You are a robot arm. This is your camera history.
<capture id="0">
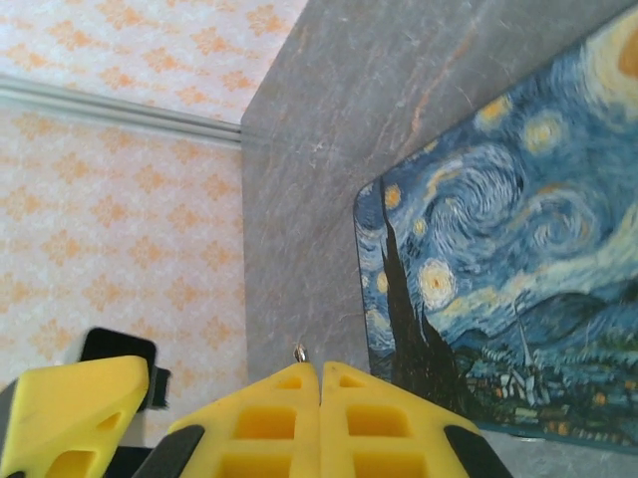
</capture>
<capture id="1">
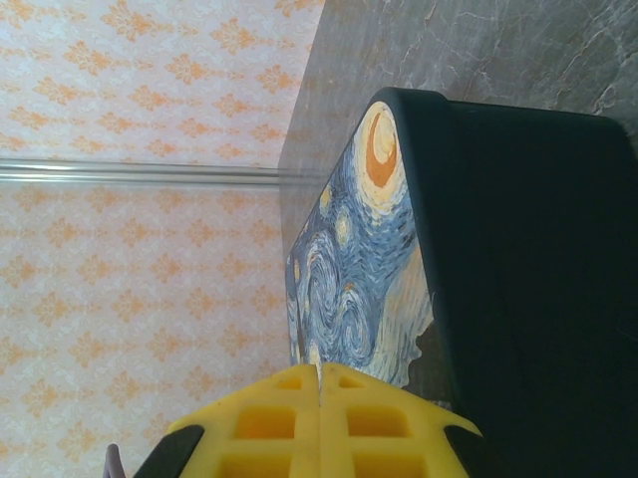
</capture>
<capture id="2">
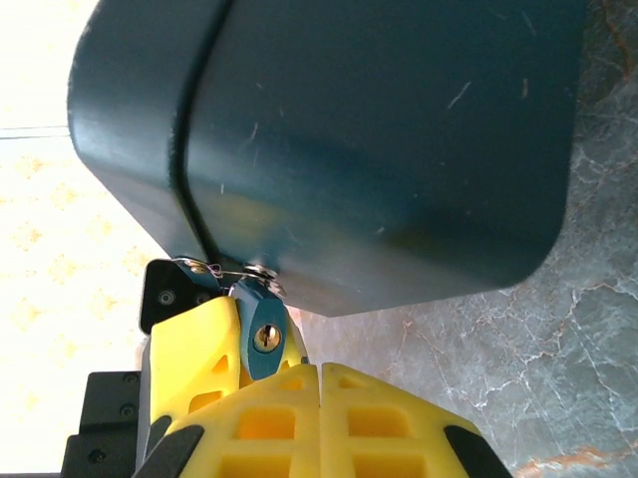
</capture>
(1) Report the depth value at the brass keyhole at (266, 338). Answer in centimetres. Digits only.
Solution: 11.5
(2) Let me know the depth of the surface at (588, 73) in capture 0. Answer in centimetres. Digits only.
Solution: 12.5
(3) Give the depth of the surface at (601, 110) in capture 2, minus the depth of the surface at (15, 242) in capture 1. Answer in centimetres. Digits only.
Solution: -58.8
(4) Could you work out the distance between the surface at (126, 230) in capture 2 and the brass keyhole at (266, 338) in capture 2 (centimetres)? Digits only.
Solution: 71.7
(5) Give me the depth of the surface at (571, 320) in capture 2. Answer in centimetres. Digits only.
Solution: 12.1
